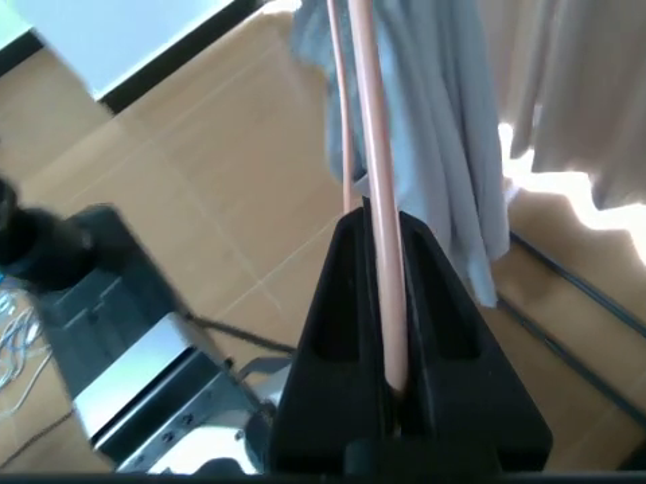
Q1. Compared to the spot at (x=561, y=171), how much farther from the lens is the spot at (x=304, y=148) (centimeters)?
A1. 38 cm

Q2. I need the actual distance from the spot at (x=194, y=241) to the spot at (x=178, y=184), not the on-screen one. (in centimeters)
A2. 26 cm

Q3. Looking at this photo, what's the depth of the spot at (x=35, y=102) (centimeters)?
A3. 213 cm

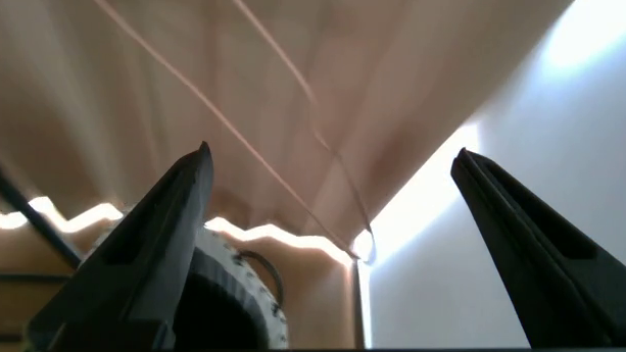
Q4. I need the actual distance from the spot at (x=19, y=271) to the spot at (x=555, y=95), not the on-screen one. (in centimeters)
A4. 139 cm

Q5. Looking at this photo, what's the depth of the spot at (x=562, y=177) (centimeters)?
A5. 51 cm

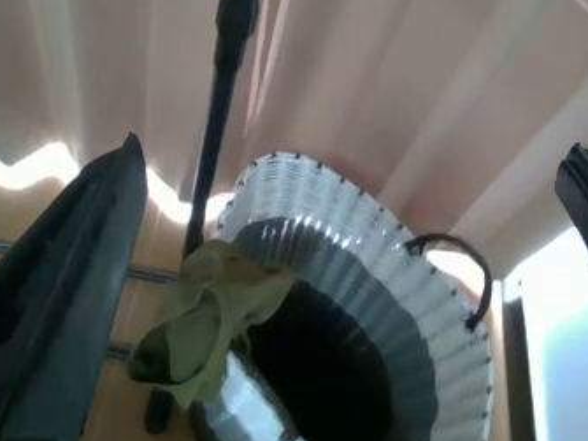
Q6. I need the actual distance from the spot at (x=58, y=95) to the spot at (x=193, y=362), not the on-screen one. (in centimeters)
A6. 58 cm

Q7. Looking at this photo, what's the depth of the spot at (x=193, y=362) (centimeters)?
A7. 66 cm

